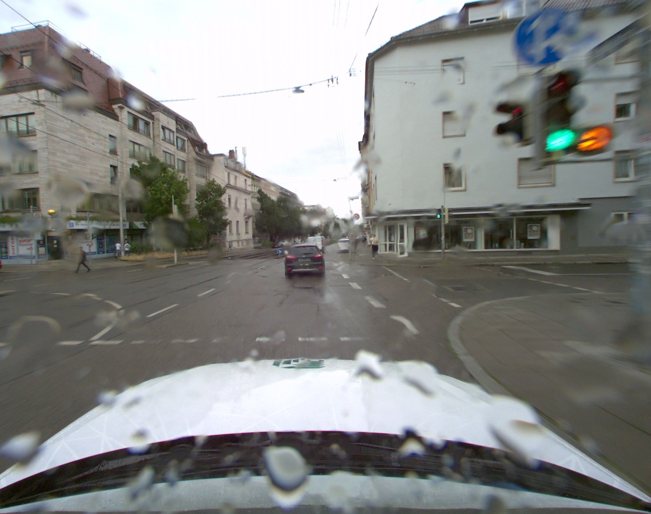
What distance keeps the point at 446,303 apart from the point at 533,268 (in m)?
10.2

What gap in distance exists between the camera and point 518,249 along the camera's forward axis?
64.7ft

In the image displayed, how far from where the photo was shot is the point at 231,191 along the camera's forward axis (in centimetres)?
5186

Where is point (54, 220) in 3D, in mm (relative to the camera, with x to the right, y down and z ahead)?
(-21815, -2864, 22903)

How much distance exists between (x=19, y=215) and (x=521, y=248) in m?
37.6

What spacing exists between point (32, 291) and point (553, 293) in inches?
622

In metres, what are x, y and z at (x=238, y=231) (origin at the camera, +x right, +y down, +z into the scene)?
(-16.10, -4.54, 55.45)

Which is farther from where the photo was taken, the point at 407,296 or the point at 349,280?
the point at 349,280

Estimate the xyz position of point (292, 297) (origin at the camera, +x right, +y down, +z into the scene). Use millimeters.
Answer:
(-983, 1115, 8763)

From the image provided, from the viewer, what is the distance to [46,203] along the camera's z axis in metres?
24.0

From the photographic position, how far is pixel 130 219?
33467mm

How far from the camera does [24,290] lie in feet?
32.3

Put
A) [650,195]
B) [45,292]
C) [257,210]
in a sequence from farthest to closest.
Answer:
[257,210] > [45,292] > [650,195]

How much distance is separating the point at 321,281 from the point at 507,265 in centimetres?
1026

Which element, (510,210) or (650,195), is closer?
(650,195)

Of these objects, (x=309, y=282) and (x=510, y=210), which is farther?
(x=510, y=210)

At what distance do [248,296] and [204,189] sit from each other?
35.7 metres

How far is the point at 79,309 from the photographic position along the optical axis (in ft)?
24.0

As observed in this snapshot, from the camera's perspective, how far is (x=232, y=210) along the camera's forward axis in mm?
52146

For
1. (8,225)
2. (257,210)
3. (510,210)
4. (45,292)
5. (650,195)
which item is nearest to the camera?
(650,195)

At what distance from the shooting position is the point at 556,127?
3.41 meters

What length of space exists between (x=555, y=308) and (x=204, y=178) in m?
49.2

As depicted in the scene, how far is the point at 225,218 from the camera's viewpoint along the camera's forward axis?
49861 mm
